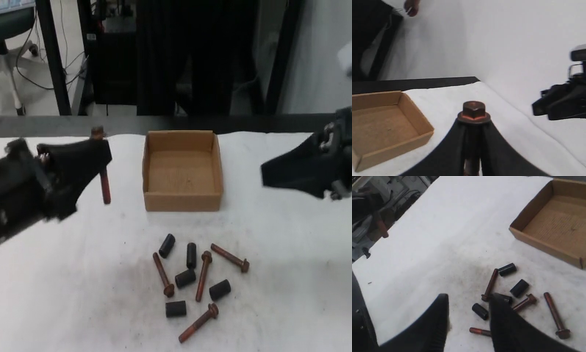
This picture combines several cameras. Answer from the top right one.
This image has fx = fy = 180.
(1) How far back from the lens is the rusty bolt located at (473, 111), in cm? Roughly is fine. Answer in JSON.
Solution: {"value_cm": 10}
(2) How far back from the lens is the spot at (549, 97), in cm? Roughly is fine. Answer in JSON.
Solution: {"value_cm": 31}
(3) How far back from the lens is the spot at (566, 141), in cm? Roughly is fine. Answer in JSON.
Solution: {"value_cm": 73}
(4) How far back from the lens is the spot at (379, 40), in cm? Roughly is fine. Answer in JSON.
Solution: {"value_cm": 141}
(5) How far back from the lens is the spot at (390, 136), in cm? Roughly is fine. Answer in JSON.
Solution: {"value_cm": 39}
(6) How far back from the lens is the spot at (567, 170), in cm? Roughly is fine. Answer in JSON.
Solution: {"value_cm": 60}
